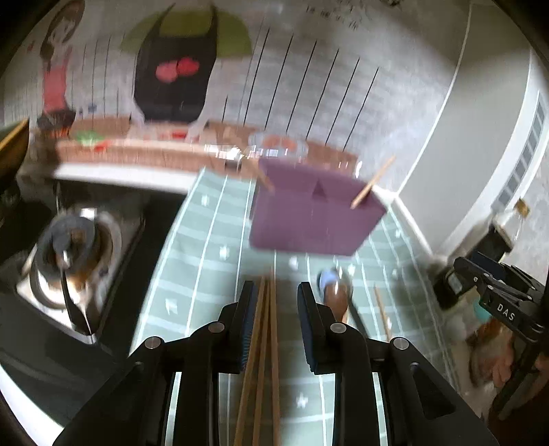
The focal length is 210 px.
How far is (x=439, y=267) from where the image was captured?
1.090ft

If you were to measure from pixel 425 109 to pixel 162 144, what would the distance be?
56.2cm

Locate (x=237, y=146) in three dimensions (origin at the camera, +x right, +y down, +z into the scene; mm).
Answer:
(-74, -167, 385)

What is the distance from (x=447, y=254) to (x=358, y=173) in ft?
0.873

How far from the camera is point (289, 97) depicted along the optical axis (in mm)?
319

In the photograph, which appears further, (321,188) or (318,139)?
(318,139)

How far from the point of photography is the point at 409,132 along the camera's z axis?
350 millimetres

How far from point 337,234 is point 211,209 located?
203mm

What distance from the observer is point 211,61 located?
10.38 inches

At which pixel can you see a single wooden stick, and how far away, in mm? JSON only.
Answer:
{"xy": [383, 316], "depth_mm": 272}

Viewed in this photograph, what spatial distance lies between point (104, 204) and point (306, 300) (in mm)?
368

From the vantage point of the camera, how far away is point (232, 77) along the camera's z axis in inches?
11.34

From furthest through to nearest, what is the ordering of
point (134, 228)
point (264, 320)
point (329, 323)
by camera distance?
point (134, 228), point (264, 320), point (329, 323)

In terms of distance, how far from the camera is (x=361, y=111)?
1.088 ft

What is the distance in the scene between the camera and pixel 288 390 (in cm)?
17.6

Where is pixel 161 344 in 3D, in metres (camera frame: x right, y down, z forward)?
(-0.042, 0.041, 0.061)

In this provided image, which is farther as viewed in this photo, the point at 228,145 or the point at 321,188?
the point at 228,145

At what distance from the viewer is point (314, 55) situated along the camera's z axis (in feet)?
0.858
